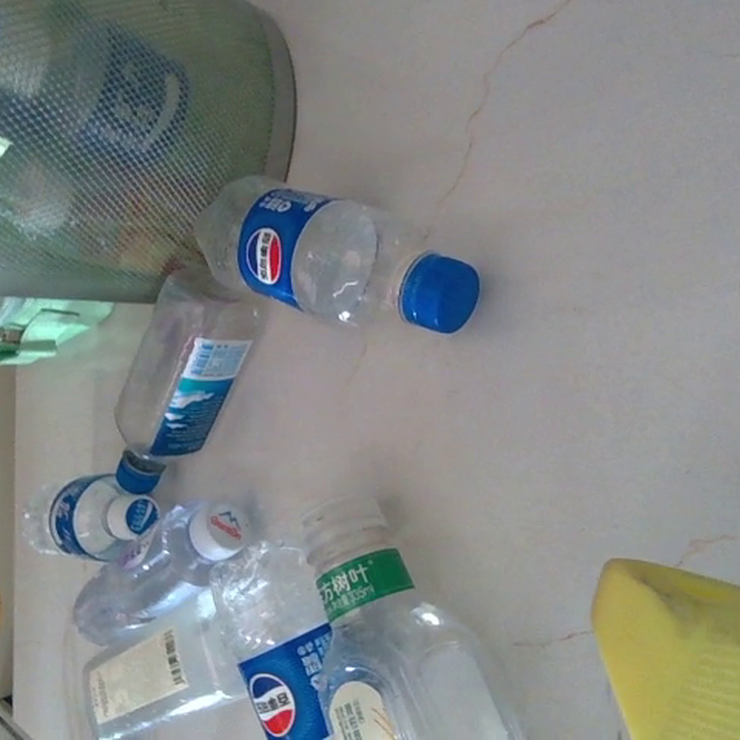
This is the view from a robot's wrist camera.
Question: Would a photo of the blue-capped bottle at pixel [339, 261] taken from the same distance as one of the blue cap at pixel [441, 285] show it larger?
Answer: Yes.

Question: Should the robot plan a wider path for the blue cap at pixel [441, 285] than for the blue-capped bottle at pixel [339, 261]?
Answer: No.

